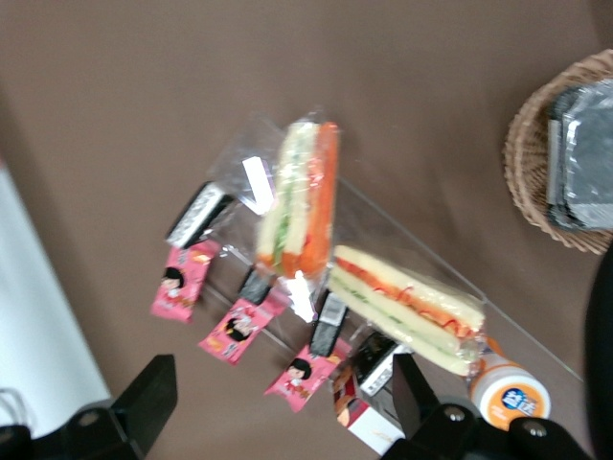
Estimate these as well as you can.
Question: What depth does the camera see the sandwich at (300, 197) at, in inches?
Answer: 11.1 inches

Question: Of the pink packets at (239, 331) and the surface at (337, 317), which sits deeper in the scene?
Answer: the pink packets at (239, 331)

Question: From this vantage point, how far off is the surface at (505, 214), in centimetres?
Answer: 49.1 centimetres

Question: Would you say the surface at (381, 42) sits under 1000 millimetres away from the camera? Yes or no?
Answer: yes

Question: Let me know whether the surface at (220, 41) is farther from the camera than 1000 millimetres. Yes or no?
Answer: no

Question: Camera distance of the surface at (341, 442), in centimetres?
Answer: 56.4 centimetres

